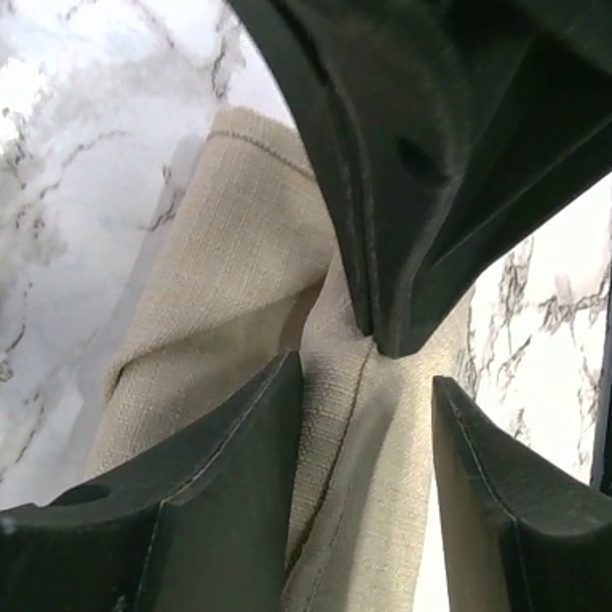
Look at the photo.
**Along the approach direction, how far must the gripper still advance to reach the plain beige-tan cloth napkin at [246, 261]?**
3.2 cm.

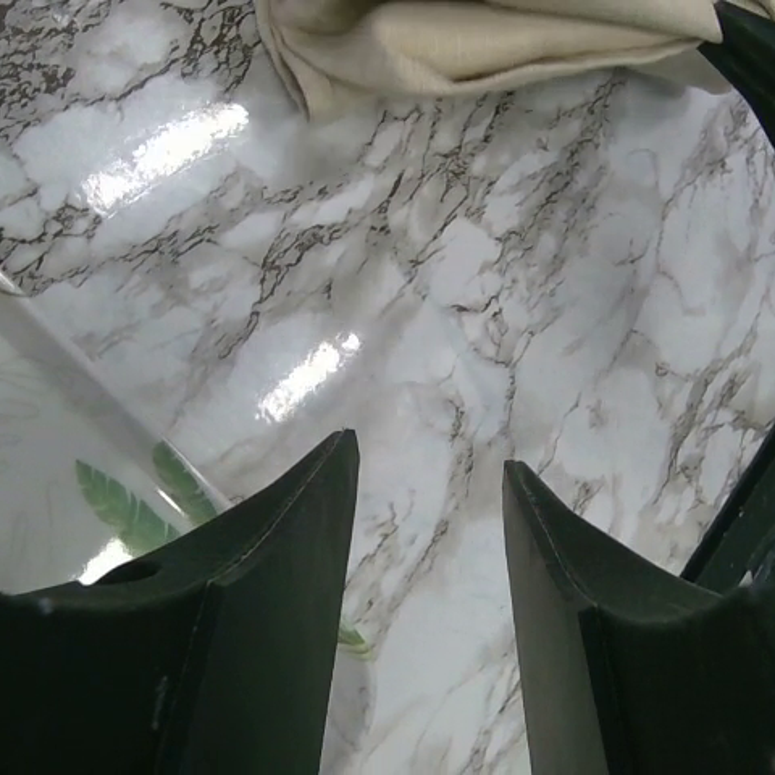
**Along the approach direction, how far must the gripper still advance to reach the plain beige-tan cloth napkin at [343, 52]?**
14.6 cm.

